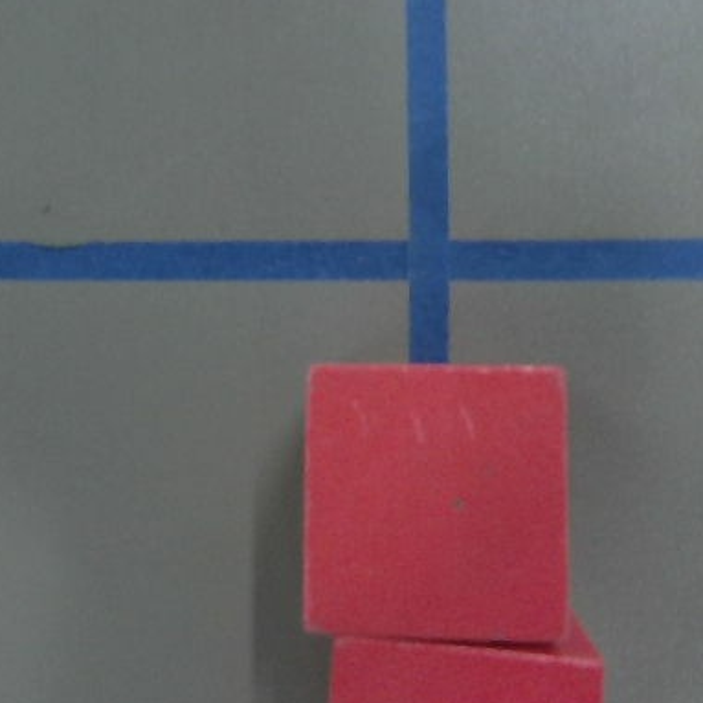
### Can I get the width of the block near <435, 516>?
Around 4.9 cm across.

